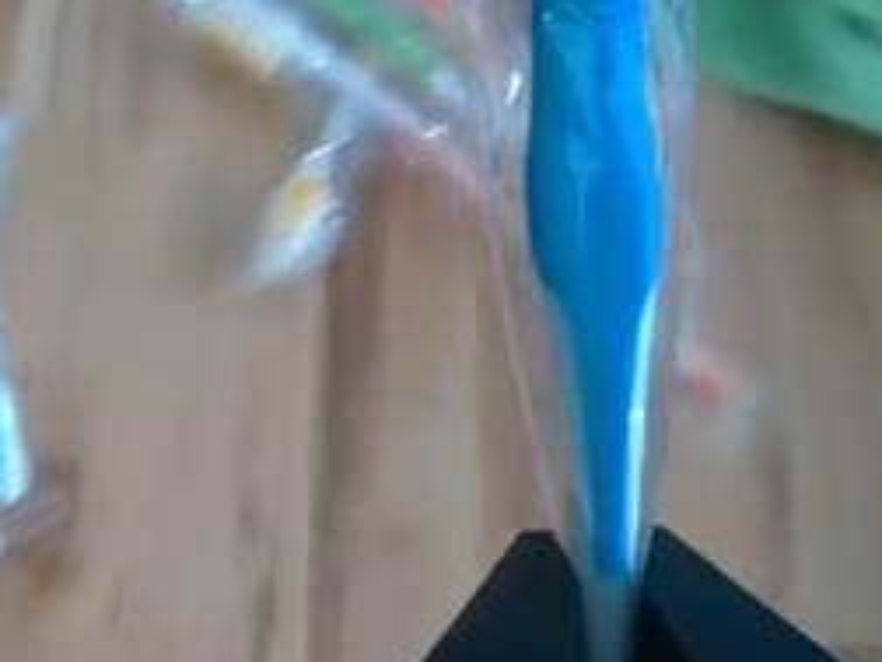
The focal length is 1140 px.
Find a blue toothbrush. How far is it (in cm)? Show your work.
Location: (596, 169)
Opposite edges: (530, 162), (659, 162)
Apparent size = 659 - 530 = 129 px
Real size: about 1.2 cm
Depth = focal length * real size / apparent size = 1140 * 1.2 / 129 = 10.6 cm
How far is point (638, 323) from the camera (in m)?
0.100
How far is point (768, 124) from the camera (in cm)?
35.6
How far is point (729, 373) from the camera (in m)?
0.325
